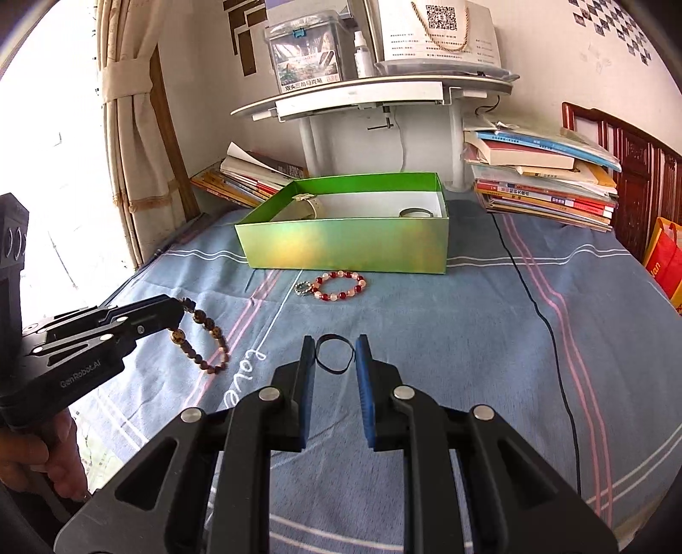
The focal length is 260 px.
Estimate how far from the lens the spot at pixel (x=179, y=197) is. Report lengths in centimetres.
53.6 centimetres
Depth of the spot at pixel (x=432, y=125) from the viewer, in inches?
20.6 inches
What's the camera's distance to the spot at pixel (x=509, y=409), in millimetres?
152 millimetres
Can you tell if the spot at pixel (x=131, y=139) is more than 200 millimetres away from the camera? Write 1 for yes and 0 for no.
1
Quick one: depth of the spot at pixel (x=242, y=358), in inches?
9.6 inches
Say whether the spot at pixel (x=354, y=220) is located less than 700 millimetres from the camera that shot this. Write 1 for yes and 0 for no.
1
